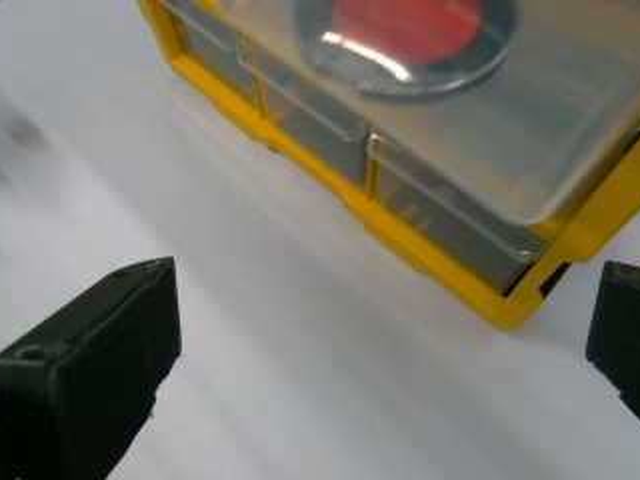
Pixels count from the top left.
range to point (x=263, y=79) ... 31.5 centimetres.
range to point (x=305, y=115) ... 31.6 centimetres.
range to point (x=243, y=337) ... 30.4 centimetres.
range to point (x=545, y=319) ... 29.9 centimetres.
